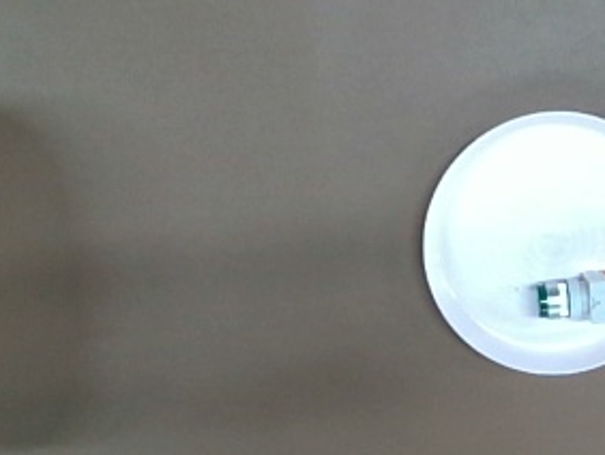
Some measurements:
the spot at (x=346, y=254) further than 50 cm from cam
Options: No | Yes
Yes
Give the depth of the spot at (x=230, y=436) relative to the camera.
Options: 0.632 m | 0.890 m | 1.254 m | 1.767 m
0.632 m
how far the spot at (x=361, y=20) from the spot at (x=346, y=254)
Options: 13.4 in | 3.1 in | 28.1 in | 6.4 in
6.4 in
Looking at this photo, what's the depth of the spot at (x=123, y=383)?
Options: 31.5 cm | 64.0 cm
64.0 cm
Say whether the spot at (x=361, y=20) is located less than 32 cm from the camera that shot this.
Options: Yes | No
No
